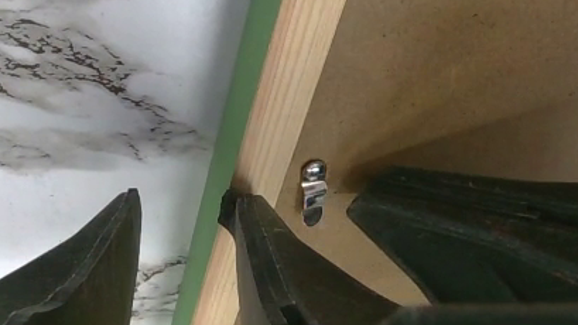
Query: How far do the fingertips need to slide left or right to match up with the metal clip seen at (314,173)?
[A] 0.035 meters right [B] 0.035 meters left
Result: A
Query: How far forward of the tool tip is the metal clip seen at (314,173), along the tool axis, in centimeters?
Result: 1.4 centimeters
